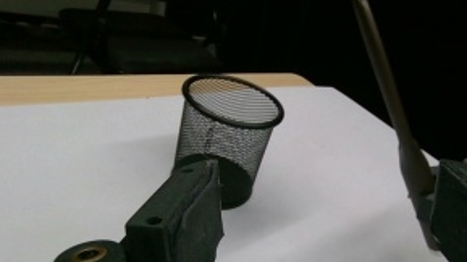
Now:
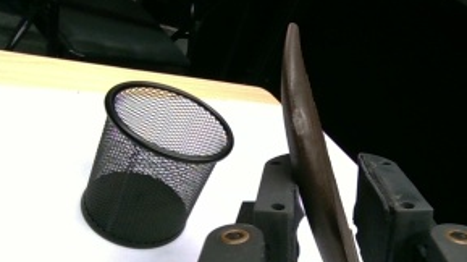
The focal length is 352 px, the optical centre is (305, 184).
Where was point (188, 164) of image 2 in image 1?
[252, 130]
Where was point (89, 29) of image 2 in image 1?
[133, 50]
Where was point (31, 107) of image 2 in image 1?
[118, 115]
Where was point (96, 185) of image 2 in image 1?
[182, 162]
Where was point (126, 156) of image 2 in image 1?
[202, 135]
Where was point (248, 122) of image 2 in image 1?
[287, 103]
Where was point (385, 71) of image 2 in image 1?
[410, 38]
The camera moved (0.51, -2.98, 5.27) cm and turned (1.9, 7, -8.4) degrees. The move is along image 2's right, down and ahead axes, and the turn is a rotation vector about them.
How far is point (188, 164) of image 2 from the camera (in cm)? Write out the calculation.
In image 1: (252, 130)
Lens distortion: small
With the camera's turn undone = (252, 130) rotated by (-1.9, -7, 8.4) degrees = (215, 130)
Disparity in y = 130 - 164 = -34 px
Pixels from centre = 130 - 184 = -54 px
Depth = (focal length * move down - pixels from centre * move ahead) / disparity = (352 * (-2.98) - (-54) * 5.27) / (-34) = (-1048.96 - (-284.58)) / (-34) = -764.38 / (-34) = 22.5 cm
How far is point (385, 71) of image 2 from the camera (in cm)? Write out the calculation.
In image 1: (410, 38)
Lens distortion: small
With the camera's turn undone = (410, 38) rotated by (-1.9, -7, 8.4) degrees = (382, 69)
Disparity in x = 382 - 385 = -3 px, too small to triangulate
Estimated depth ≈ 124.5 cm
